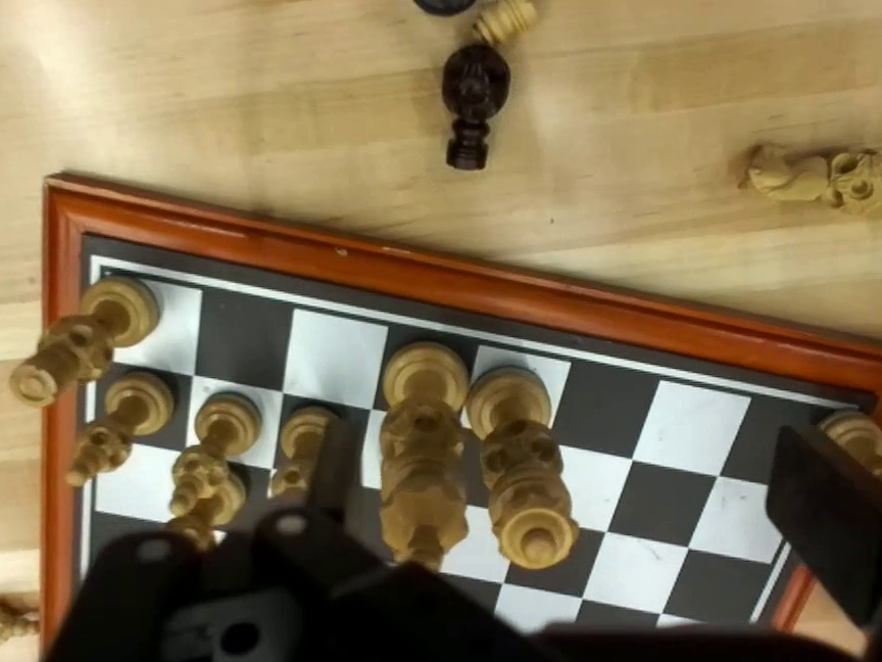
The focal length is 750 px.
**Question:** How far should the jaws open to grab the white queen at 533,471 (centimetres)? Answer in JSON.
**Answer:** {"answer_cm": 2.9}

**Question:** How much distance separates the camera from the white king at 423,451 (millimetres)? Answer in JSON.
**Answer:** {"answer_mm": 247}

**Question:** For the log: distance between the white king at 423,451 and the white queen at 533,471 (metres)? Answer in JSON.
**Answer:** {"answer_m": 0.037}

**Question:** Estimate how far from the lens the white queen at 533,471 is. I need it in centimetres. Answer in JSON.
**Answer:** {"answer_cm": 24.8}

